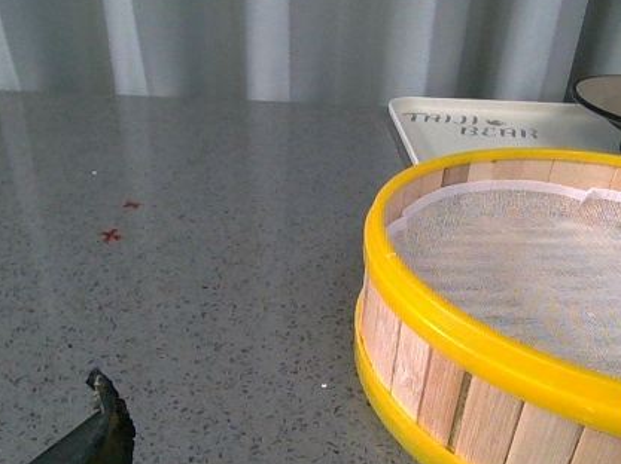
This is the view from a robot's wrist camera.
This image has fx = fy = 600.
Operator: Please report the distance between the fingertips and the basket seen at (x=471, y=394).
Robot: Roughly 9.8 cm
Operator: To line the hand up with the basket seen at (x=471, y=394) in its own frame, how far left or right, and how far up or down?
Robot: 3.9 cm right; 5.3 cm down
